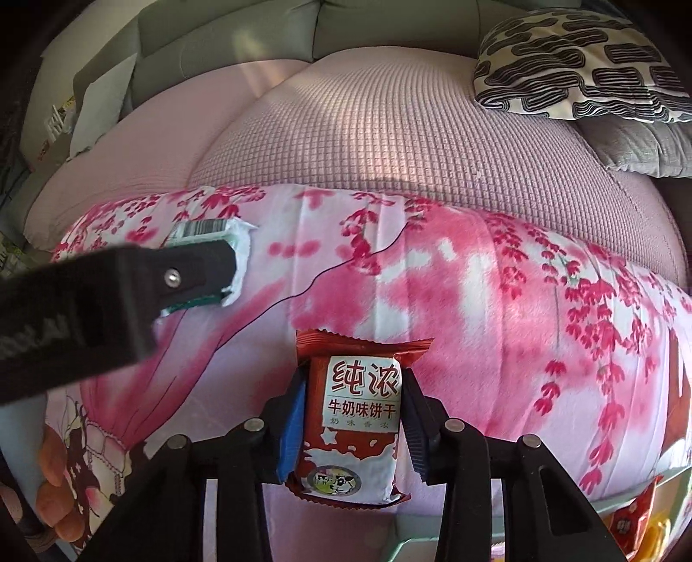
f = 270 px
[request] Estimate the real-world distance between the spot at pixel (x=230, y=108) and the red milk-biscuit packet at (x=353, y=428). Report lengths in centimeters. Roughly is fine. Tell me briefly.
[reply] The spot at pixel (x=230, y=108) and the red milk-biscuit packet at (x=353, y=428) are 51cm apart.
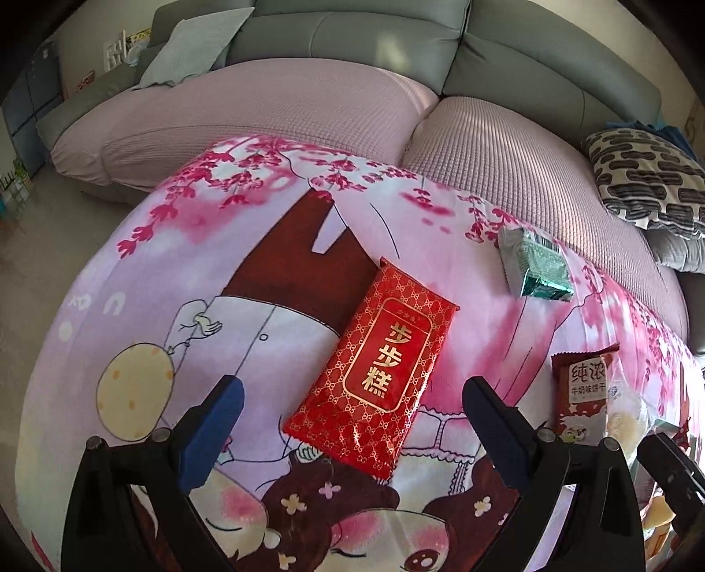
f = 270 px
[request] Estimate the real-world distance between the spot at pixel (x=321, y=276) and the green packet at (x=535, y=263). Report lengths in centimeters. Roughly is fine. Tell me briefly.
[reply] The spot at pixel (x=321, y=276) and the green packet at (x=535, y=263) are 16cm apart.
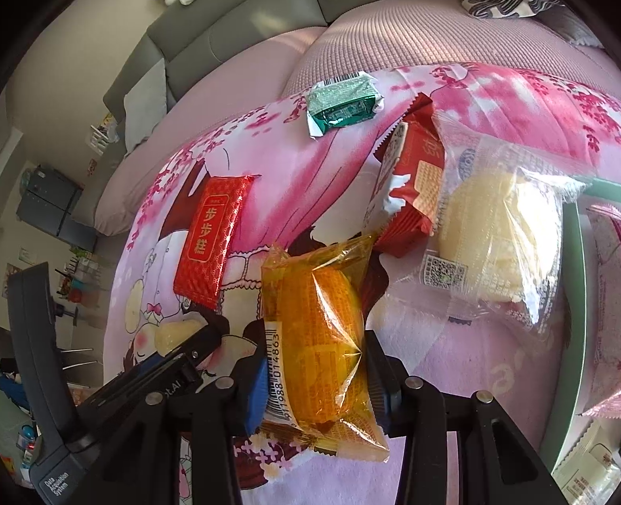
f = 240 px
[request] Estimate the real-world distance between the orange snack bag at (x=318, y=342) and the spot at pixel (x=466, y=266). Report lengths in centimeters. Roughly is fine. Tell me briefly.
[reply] The orange snack bag at (x=318, y=342) and the spot at pixel (x=466, y=266) are 6cm apart.
